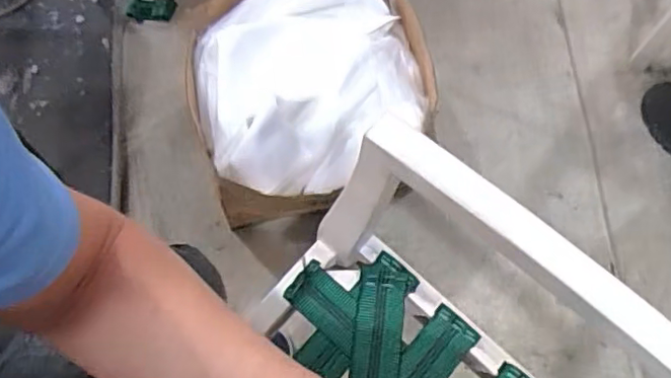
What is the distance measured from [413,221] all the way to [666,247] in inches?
17.86

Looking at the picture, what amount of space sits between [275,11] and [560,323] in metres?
0.68

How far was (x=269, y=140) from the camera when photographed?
850mm

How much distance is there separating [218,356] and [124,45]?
974 millimetres

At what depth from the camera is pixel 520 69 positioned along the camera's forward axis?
1227 mm

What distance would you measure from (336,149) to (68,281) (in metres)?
0.54

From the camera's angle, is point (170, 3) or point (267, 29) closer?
point (267, 29)

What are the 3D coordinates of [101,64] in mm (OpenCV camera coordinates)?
(-458, -244, 1199)

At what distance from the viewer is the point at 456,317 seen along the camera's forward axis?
59.1 centimetres

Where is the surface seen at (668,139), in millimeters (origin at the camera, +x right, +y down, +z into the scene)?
(606, -91, 1127)

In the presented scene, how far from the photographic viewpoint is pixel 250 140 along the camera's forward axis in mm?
871

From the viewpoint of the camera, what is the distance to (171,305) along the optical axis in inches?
15.81

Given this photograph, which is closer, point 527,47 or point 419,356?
point 419,356

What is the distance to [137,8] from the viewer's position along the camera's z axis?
1.24 metres

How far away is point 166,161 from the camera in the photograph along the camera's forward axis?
1128 mm

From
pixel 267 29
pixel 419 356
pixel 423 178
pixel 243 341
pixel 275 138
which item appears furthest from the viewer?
pixel 267 29

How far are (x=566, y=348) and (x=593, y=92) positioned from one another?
0.50m

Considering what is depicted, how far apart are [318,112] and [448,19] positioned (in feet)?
1.75

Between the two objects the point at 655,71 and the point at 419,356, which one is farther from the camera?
the point at 655,71

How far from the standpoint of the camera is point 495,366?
57.8 cm

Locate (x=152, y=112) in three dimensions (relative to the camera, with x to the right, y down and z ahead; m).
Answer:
(-0.344, -0.143, 1.152)

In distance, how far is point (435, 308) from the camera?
1.955 feet

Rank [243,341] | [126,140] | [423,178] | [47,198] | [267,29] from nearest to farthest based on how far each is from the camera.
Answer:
[47,198] → [243,341] → [423,178] → [267,29] → [126,140]
